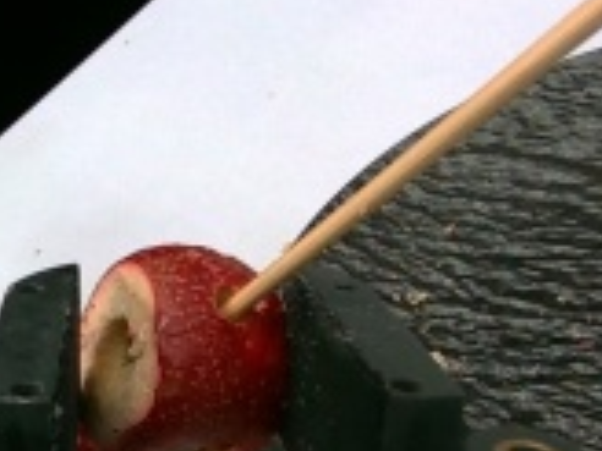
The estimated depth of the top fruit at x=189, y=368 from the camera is nine centimetres.
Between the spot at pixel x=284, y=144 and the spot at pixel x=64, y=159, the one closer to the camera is the spot at pixel x=284, y=144.
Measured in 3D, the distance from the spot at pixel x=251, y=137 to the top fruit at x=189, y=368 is twenty-eight centimetres.
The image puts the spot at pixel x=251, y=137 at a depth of thirty-seven centimetres.
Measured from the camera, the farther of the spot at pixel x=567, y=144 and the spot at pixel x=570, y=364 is the spot at pixel x=567, y=144.
